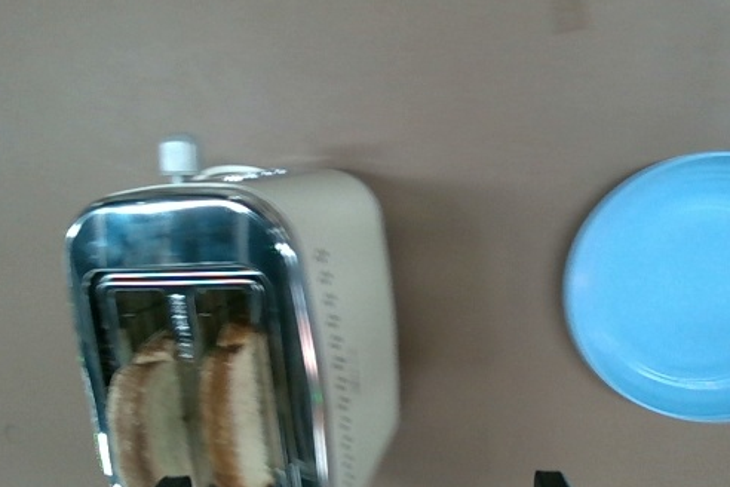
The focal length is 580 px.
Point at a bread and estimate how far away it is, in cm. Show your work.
Position in the image: (236, 398)
Opposite edges: (202, 414), (264, 414)
Span in pixels = 264 - 202 = 62 px
Real span ≈ 3.4 cm
Distance from the camera = focal length * real span / span in pixels = 580 * 3.4 / 62 = 31.8 cm
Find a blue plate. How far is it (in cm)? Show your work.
Position in the image: (717, 276)
Opposite edges: (714, 153), (722, 420)
Span in pixels = sqrt((722 - 714)^2 + (420 - 153)^2) = 267 px
Real span ≈ 19.9 cm
Distance from the camera = focal length * real span / span in pixels = 580 * 19.9 / 267 = 43.2 cm
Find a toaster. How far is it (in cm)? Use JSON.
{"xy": [275, 253], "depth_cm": 30.2}
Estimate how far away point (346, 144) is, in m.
0.466
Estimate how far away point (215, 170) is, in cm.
49.2
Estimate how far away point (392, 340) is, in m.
0.469
